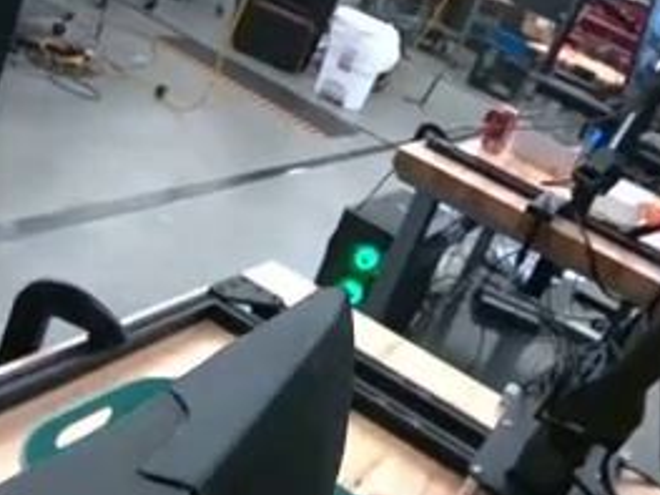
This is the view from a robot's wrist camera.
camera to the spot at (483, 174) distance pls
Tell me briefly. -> Looks like 1.93 m.
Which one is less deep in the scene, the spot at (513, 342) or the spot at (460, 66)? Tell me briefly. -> The spot at (513, 342) sits closer.
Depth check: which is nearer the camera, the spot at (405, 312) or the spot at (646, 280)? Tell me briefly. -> The spot at (646, 280) is nearer.
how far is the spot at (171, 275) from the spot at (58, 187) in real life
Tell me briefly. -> roughly 0.63 m
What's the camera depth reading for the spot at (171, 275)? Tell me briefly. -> Its depth is about 2.84 m.
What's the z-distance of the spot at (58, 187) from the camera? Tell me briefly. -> Approximately 3.15 m.
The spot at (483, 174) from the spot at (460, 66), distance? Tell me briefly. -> Around 3.81 m, point to point.
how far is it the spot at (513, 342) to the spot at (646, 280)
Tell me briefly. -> 1.18 m
